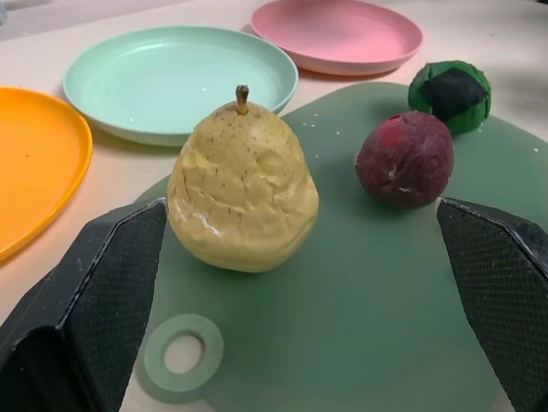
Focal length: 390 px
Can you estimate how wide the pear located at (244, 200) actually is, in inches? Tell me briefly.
2.7 in or so.
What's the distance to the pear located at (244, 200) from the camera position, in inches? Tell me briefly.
Around 6.4 in.
